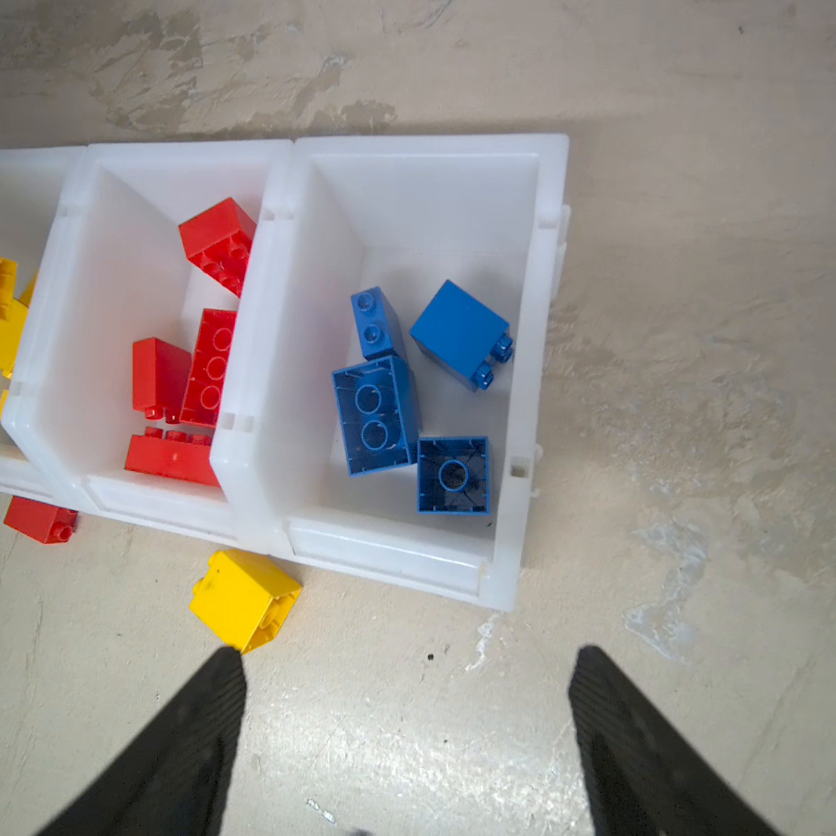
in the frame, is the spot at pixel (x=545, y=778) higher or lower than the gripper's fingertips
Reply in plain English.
The spot at pixel (x=545, y=778) is lower in the frame.
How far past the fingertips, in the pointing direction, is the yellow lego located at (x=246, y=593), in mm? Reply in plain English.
The remaining forward travel before the fingers are even with the yellow lego located at (x=246, y=593) is 110 mm.
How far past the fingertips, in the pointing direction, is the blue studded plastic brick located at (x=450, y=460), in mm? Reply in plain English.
The remaining forward travel before the fingers are even with the blue studded plastic brick located at (x=450, y=460) is 120 mm.
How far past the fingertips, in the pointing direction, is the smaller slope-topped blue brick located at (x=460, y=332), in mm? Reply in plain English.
The remaining forward travel before the fingers are even with the smaller slope-topped blue brick located at (x=460, y=332) is 159 mm.
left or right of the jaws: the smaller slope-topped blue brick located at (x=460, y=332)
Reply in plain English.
With the gripper as reference, the smaller slope-topped blue brick located at (x=460, y=332) sits to the right.
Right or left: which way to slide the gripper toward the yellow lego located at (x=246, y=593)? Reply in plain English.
The lateral correction needed for the yellow lego located at (x=246, y=593) is to the left.
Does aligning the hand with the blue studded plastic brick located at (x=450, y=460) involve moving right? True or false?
true
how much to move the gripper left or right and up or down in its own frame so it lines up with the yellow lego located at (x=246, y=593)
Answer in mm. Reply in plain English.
In the tool frame, pointing the fingers straight at the yellow lego located at (x=246, y=593) calls for a shift of 83 mm left and 92 mm down.
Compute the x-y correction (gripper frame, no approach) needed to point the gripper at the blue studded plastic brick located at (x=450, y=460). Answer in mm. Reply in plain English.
The in-plane displacement from the gripper axis to the blue studded plastic brick located at (x=450, y=460) amounts to 18 mm right and 24 mm down.
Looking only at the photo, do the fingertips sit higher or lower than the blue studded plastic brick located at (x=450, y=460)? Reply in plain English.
In the photo, the fingertips appear lower than the blue studded plastic brick located at (x=450, y=460).
